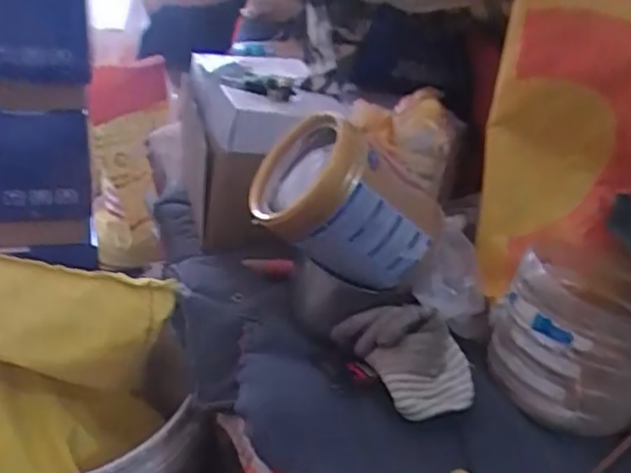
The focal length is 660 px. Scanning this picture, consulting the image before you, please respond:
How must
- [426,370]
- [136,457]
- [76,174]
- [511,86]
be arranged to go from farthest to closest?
[76,174] > [511,86] > [136,457] > [426,370]

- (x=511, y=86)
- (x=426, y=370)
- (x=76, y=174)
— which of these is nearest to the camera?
(x=426, y=370)

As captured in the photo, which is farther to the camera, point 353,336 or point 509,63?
point 509,63

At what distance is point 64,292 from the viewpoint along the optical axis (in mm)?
726

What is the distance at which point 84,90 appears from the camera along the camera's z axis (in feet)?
2.98

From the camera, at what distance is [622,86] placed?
0.72m

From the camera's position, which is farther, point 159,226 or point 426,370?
point 159,226

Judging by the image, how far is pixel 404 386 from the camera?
2.002 ft

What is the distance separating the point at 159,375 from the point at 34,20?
508mm

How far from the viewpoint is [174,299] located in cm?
73.8

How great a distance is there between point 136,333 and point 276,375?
169 millimetres

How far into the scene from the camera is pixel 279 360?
67.5 cm

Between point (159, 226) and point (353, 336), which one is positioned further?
point (159, 226)

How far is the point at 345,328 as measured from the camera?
0.68 m

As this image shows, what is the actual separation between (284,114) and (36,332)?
396mm

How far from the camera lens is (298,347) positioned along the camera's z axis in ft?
2.26

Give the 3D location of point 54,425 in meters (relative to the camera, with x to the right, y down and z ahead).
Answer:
(-0.314, 0.228, 0.804)

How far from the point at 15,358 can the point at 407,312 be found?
0.41 meters

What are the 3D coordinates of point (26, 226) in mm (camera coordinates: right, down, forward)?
(-424, -14, 981)

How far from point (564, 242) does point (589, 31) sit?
9.81 inches

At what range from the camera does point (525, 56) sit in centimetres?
74.3

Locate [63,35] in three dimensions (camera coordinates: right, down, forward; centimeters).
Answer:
(-32.3, -25.8, 85.4)

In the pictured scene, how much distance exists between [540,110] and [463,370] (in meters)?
0.35
